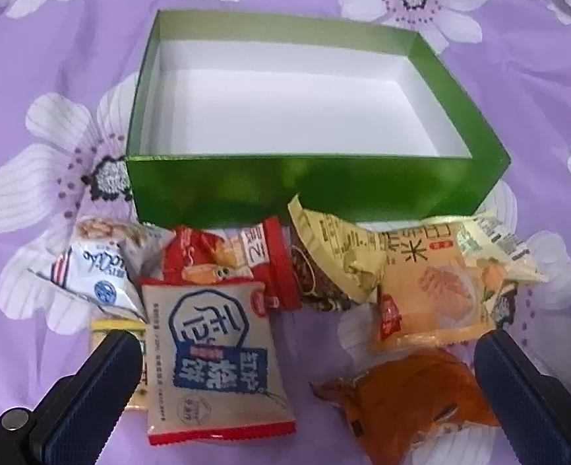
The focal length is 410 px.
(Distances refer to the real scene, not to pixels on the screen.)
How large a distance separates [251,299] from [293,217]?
0.186ft

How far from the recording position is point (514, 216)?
0.333 metres

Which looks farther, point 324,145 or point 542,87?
point 542,87

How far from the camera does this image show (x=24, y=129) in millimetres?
293

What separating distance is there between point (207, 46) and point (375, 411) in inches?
13.46

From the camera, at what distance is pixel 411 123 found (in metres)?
0.388

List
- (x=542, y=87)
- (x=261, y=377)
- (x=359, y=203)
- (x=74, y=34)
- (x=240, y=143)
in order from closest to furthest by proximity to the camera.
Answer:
1. (x=261, y=377)
2. (x=359, y=203)
3. (x=240, y=143)
4. (x=74, y=34)
5. (x=542, y=87)

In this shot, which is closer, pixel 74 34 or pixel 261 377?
pixel 261 377

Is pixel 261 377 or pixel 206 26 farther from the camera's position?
pixel 206 26

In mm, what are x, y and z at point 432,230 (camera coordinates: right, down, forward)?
(99, -1, 263)

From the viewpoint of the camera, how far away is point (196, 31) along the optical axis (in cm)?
34.3

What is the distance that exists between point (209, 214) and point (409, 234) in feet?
0.434

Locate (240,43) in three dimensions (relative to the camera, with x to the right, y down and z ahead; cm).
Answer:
(-4.5, -18.2, 36.2)

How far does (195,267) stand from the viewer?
0.235 metres

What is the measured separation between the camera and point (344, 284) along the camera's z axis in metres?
0.215

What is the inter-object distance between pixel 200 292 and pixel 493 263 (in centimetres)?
19.6

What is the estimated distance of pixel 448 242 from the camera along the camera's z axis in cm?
25.5

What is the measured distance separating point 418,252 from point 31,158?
0.988 ft

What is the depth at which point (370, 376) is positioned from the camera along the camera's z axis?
7.67 inches

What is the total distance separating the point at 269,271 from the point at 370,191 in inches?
3.45

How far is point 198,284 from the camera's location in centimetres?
22.1

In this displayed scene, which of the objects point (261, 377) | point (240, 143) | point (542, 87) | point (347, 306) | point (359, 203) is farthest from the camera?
point (542, 87)

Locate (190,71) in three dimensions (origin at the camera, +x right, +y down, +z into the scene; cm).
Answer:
(-9.7, -16.0, 37.8)
